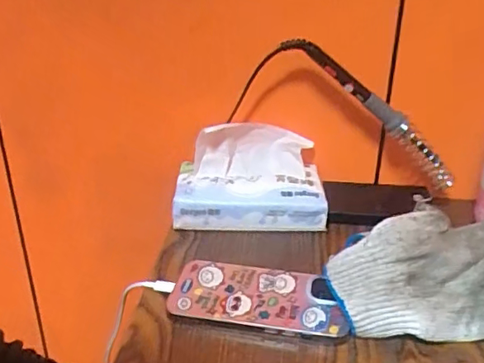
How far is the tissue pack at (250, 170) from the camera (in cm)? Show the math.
Opposite edges: (171, 204), (328, 204)
Actual size across the view ≈ 16.3 cm
Size in the image = 328 - 171 = 157 px
Focal length ≈ 540 px
Distance = focal length * actual size / size in the image = 540 * 16.3 / 157 = 56.1 cm
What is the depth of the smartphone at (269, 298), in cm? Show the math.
Opposite edges: (168, 297), (348, 322)
Actual size across the view ≈ 15.1 cm
Size in the image = sqrt((348 - 168)^2 + (322 - 297)^2) = 182 px
Distance = focal length * actual size / size in the image = 540 * 15.1 / 182 = 44.8 cm
